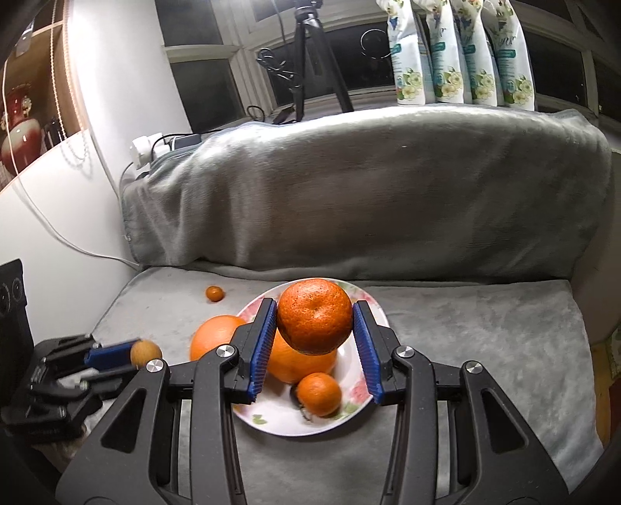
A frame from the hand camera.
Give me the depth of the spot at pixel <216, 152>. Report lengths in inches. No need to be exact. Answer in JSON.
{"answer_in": 11}
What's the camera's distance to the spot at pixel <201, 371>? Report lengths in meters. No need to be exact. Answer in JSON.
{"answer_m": 0.06}
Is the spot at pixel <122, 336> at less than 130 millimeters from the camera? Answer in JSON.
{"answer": false}
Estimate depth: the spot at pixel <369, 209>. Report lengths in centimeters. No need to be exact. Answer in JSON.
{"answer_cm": 24}
